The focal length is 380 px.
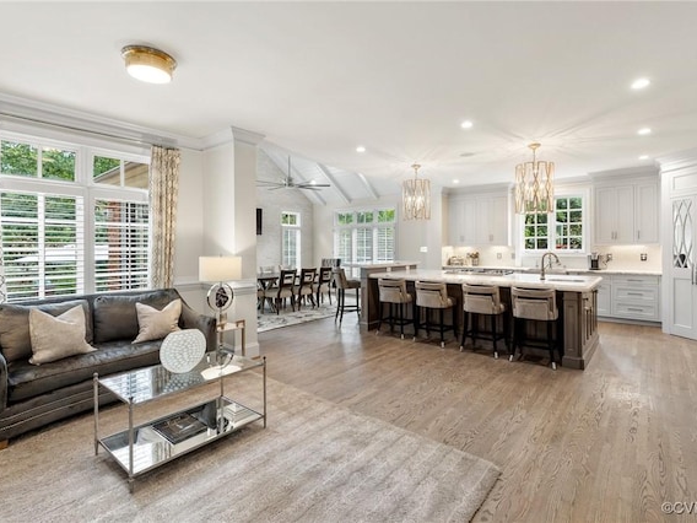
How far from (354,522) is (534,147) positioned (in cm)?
501

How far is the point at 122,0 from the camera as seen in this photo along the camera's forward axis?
7.09 feet

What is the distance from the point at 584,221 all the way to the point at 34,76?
337 inches

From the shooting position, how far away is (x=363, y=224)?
10894mm

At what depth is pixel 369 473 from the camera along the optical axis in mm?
2321

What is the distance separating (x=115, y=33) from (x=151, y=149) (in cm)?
209

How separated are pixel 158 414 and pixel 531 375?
371cm

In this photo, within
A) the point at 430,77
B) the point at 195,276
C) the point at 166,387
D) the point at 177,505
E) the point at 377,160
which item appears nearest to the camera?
the point at 177,505

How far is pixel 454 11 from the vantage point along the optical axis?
2.26m

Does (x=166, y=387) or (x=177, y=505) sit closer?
(x=177, y=505)

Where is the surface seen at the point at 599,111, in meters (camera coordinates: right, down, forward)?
(2.58, -1.55, 3.88)

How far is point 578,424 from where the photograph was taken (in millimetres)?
2963

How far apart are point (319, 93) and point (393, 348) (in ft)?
11.0

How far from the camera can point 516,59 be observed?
9.33ft

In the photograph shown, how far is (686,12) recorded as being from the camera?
2.29 meters

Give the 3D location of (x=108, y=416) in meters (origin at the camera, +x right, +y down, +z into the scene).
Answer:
(-1.97, 1.28, 3.07)

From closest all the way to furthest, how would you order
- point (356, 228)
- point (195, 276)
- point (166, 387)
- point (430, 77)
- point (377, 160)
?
1. point (166, 387)
2. point (430, 77)
3. point (195, 276)
4. point (377, 160)
5. point (356, 228)

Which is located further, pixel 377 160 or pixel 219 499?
pixel 377 160

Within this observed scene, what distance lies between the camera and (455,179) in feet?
25.7

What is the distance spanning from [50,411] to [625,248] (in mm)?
8792

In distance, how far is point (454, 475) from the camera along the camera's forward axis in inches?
90.4

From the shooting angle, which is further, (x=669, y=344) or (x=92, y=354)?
(x=669, y=344)

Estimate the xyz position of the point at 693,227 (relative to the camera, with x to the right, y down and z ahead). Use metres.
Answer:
(5.08, -0.50, 5.55)
